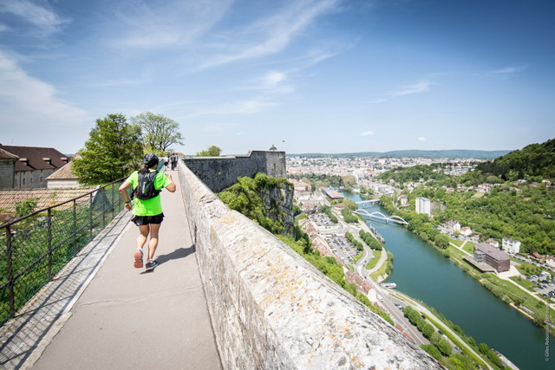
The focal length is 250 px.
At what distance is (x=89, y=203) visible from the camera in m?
5.76

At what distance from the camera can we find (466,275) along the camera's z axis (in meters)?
41.2

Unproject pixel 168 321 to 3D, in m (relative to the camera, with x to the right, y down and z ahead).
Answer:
(-1.14, 1.42, 2.66)

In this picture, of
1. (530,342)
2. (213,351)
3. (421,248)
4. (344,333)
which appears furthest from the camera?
(421,248)

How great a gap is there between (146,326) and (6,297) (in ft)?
6.40

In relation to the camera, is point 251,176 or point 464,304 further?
point 464,304

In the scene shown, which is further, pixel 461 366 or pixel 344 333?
pixel 461 366

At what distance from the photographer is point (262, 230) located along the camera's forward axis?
2010mm

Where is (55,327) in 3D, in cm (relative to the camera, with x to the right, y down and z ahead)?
(-222, 142, 255)

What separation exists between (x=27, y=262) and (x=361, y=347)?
4512 millimetres

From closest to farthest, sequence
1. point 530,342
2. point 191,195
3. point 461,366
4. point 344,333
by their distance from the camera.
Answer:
point 344,333 < point 191,195 < point 461,366 < point 530,342

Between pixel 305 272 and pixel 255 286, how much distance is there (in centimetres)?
26

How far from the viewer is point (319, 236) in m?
53.4

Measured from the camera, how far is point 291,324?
922mm

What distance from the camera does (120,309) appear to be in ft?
9.37

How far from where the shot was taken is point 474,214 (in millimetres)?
70812

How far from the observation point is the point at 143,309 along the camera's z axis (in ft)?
9.36

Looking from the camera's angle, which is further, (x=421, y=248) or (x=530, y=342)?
(x=421, y=248)

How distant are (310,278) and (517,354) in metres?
37.9

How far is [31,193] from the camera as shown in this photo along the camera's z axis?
9.91 m

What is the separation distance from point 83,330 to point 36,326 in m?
0.52

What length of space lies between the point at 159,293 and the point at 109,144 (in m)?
22.6

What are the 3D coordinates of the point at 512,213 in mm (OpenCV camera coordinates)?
(60906, 7430, 66125)
